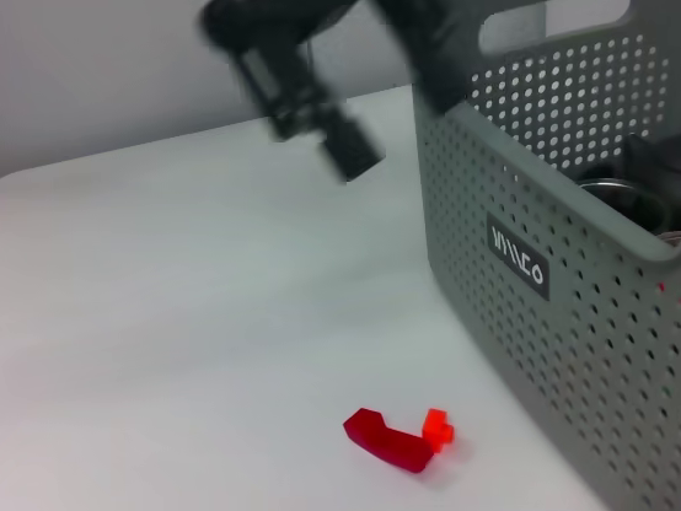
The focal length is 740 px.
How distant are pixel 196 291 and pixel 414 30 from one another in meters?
0.261

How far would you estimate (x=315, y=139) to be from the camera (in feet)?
2.344

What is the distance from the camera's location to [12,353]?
50.3cm

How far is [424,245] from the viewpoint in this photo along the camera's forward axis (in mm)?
545

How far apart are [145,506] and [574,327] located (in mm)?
231

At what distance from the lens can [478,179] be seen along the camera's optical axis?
34.7cm

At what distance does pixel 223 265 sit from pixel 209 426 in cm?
16.0

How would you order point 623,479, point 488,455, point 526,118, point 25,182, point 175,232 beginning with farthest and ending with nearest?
point 25,182 → point 175,232 → point 526,118 → point 488,455 → point 623,479

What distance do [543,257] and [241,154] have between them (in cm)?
44.8

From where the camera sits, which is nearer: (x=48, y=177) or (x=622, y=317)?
(x=622, y=317)

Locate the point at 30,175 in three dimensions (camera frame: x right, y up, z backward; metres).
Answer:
(-0.299, 0.078, -0.729)

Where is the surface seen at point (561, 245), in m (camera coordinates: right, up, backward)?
(0.087, 0.004, -0.294)

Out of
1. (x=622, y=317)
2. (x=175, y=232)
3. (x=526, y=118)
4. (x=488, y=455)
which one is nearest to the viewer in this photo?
(x=622, y=317)

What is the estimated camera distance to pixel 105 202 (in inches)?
26.11

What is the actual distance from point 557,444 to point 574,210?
15.0 cm

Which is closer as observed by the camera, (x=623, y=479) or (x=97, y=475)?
(x=623, y=479)

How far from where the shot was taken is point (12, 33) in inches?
27.78

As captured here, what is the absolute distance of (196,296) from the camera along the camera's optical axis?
1.733 ft

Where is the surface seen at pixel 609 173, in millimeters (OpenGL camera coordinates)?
(200, 61, -551)

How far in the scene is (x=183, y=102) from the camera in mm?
774

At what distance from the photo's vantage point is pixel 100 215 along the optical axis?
64.3cm

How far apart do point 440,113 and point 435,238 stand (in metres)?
0.104

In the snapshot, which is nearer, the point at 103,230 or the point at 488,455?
the point at 488,455
